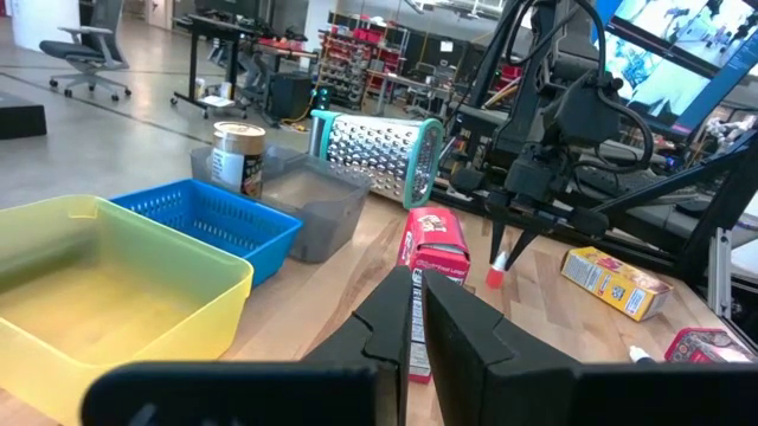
In this wrist-cam shot, is the red carton at [432, 246] right of the fingers? Write 1 for yes and 0 for no. 1
depth of the red carton at [432, 246]
In meters, please. 0.280 m
